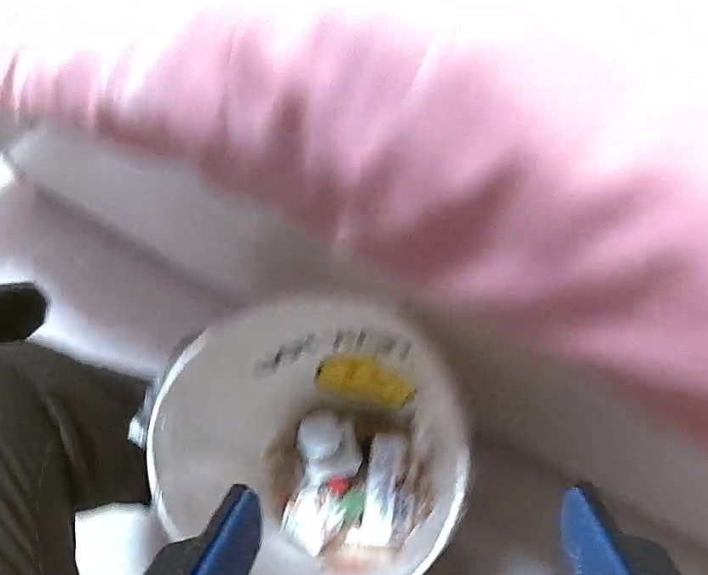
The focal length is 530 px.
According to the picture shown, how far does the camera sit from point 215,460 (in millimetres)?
448

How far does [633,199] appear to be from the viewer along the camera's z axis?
0.133 m

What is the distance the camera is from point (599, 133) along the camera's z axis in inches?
5.31

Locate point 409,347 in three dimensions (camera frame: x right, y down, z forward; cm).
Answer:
(4.7, 5.0, 44.0)

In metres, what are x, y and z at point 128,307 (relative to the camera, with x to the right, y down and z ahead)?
(-0.359, 0.023, 0.778)

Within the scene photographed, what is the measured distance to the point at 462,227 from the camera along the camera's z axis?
0.571 ft

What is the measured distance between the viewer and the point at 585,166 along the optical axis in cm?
13.8

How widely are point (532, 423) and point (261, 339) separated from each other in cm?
28.4

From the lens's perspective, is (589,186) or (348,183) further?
(348,183)

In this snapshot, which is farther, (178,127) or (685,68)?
(178,127)

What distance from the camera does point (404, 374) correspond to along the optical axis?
0.492 meters

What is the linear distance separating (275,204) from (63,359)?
264mm

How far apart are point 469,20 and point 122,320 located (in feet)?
2.456

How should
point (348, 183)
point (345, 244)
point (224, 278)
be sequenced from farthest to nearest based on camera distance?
1. point (224, 278)
2. point (345, 244)
3. point (348, 183)

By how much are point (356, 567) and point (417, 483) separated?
0.390 ft

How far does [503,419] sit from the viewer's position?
542mm

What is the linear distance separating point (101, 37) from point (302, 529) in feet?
1.755

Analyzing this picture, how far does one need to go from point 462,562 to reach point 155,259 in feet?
2.094

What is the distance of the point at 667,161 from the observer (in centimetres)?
12.7

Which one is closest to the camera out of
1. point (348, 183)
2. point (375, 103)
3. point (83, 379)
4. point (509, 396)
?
point (375, 103)

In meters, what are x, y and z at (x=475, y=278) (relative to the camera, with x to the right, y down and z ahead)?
(0.044, -0.004, 0.187)

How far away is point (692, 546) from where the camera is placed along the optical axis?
481 millimetres

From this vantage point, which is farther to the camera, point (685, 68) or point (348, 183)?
point (348, 183)
